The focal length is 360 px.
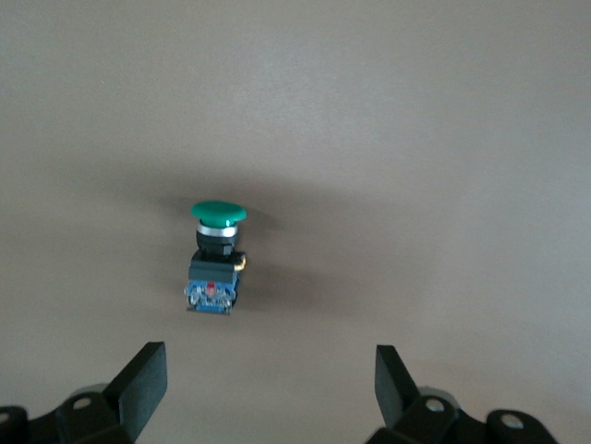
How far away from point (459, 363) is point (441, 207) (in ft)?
0.461

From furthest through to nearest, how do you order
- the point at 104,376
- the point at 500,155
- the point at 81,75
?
the point at 104,376
the point at 500,155
the point at 81,75

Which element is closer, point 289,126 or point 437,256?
point 289,126

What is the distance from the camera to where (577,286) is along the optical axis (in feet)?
0.975

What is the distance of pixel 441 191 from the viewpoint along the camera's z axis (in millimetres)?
276

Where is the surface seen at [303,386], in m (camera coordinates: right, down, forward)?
(0.005, 0.140, 0.307)

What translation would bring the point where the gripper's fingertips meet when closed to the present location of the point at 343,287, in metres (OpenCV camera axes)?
(0.047, -0.008, 0.126)

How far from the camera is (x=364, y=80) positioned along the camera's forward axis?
25.6 centimetres

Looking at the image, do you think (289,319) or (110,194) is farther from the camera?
(289,319)

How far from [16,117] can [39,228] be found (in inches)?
3.20

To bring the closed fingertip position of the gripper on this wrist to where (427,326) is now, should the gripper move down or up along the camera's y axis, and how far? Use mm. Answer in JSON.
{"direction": "down", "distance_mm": 27}

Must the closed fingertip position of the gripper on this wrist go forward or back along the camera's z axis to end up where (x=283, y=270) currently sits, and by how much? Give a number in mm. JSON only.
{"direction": "forward", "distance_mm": 121}

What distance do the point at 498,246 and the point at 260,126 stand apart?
0.691ft

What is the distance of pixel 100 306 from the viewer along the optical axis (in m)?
0.285

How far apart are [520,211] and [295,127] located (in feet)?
0.623

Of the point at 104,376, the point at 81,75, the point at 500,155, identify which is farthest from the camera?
the point at 104,376

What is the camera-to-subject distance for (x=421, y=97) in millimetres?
261

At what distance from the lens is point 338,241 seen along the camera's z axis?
0.923 ft

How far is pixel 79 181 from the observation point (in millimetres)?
264

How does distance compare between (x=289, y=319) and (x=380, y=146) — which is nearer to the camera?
(x=380, y=146)

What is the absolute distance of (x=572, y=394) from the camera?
0.320 m

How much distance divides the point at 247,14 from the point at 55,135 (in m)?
0.162

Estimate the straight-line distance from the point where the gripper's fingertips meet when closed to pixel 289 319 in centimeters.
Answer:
13.1

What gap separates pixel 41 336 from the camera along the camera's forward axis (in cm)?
28.8

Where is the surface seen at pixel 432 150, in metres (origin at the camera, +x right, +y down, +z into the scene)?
(0.102, -0.055, 0.269)

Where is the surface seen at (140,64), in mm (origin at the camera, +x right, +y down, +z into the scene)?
(-110, -111, 249)

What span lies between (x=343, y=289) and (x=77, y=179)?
0.722 feet
